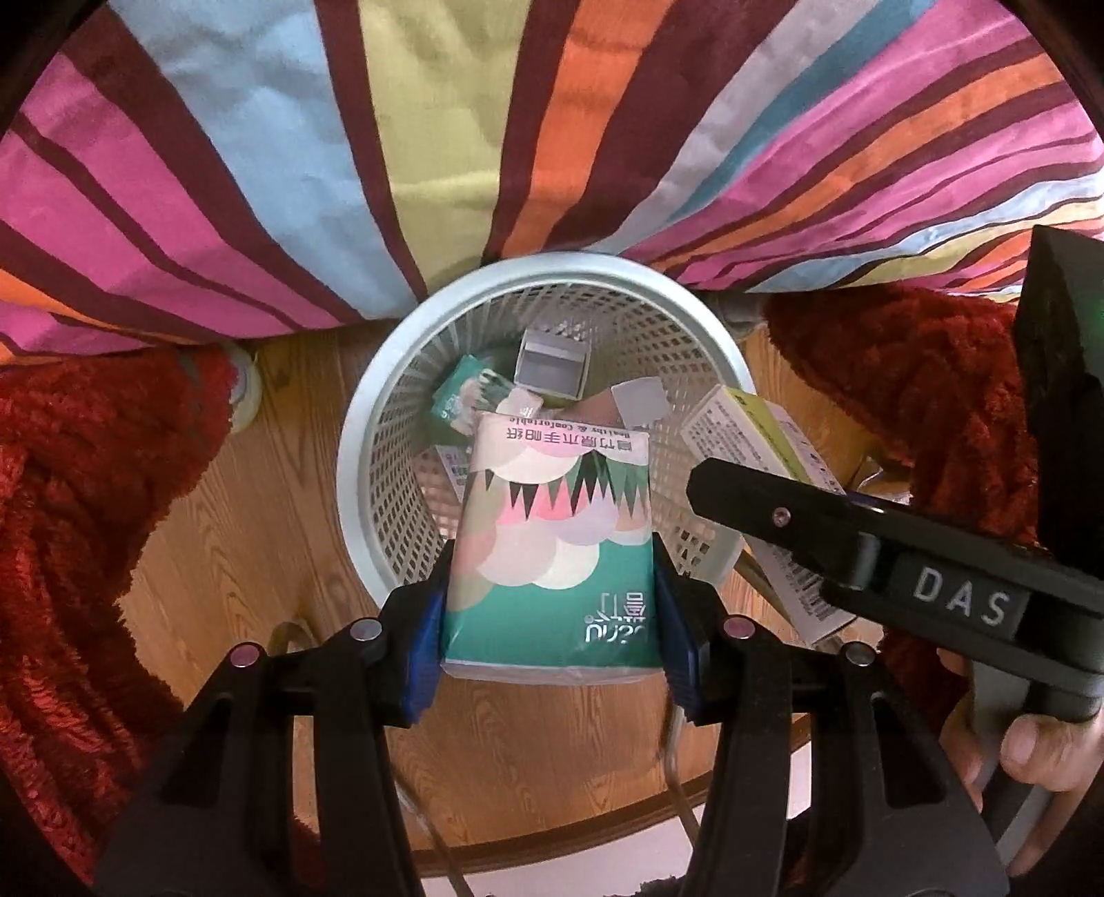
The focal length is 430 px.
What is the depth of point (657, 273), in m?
0.21
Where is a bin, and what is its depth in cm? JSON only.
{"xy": [373, 415], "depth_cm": 18.3}
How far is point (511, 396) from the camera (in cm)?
31.5
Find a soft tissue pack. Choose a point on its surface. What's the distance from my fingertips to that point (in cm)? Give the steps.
Where the fingertips would meet: pixel (550, 562), depth ≈ 13.1 cm
Soft tissue pack: pixel (553, 553), depth ≈ 9.1 cm
Forward = object depth - fingertip depth = 9.1 - 13.1 = -4.0 cm
Right of the fingertips ≈ 0.1 cm
Down from the fingertips ≈ -1.3 cm
Distance = √(forward² + right² + down²) = √((-4.0)² + 0.1² + (-1.3)²) = 4.2 cm
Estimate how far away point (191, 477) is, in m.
0.20
